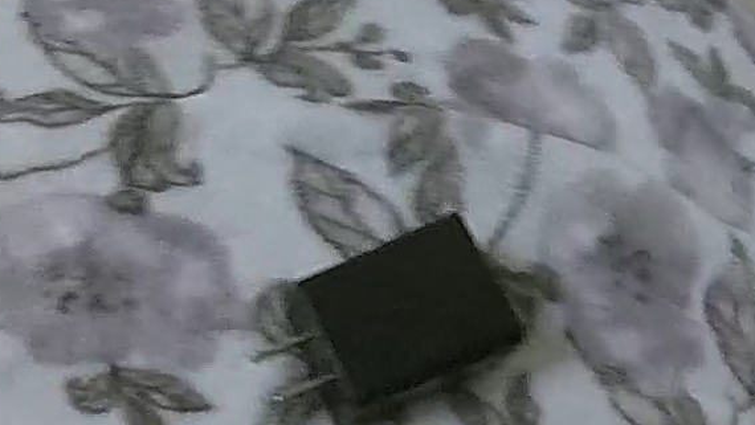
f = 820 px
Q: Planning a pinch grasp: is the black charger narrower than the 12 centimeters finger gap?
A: Yes.
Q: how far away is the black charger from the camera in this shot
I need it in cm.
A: 21.2 centimeters.
